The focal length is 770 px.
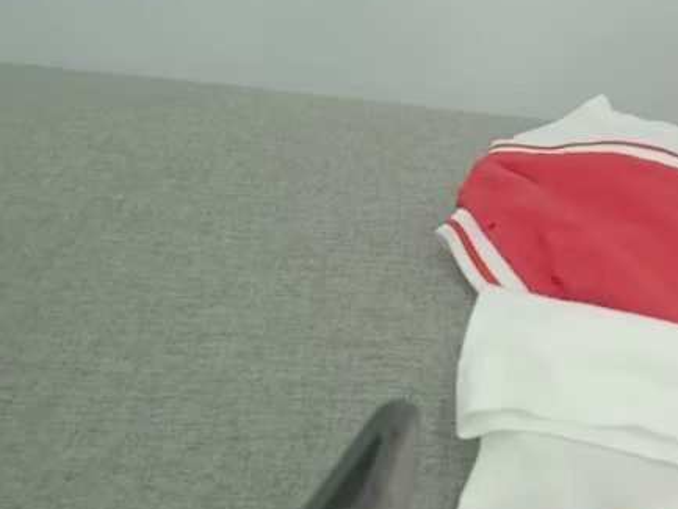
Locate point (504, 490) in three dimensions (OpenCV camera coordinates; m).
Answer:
(0.033, 0.050, 0.156)

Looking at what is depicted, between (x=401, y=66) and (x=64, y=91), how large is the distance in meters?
0.217

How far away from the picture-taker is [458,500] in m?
0.170

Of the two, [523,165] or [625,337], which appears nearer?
[625,337]

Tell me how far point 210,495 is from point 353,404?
41 mm

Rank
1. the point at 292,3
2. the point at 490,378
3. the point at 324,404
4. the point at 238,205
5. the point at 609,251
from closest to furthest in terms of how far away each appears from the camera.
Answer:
the point at 490,378, the point at 324,404, the point at 609,251, the point at 238,205, the point at 292,3

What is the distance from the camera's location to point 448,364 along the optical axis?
0.208 metres

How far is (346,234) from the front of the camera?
0.859 feet

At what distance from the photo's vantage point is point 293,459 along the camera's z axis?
183 millimetres

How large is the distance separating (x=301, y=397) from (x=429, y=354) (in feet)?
0.121

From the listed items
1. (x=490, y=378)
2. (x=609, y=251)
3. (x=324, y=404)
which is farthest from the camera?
(x=609, y=251)

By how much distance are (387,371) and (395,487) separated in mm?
110

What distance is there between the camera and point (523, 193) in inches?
10.45

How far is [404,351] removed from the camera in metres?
0.213

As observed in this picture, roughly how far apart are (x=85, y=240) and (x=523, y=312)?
0.447 feet

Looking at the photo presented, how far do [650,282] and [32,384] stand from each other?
173mm

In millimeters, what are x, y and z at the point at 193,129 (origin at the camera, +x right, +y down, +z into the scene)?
(-52, -45, 329)

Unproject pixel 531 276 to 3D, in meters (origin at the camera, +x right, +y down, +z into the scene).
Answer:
(0.058, 0.006, 0.233)

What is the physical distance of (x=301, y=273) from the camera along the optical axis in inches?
9.58

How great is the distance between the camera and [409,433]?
10.6 centimetres

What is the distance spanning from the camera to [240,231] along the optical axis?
0.263 m

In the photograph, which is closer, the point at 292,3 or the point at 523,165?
the point at 523,165

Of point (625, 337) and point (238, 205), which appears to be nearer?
point (625, 337)
